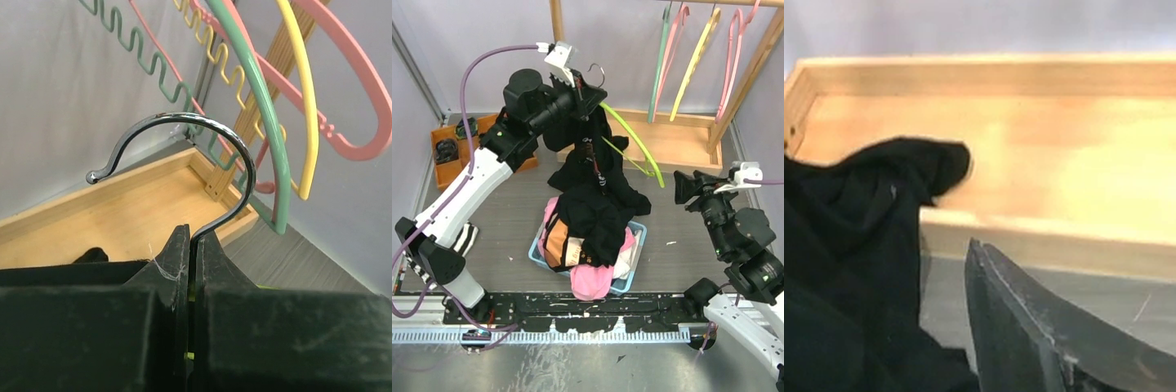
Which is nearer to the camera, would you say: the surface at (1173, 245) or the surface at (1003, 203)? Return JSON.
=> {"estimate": "surface at (1173, 245)"}
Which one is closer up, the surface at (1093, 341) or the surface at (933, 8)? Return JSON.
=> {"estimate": "surface at (1093, 341)"}
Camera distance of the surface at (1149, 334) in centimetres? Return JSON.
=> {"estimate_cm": 51.5}
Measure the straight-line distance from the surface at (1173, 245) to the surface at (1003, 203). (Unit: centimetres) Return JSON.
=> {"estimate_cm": 16.7}
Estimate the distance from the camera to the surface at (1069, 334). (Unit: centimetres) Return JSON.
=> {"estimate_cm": 9.2}
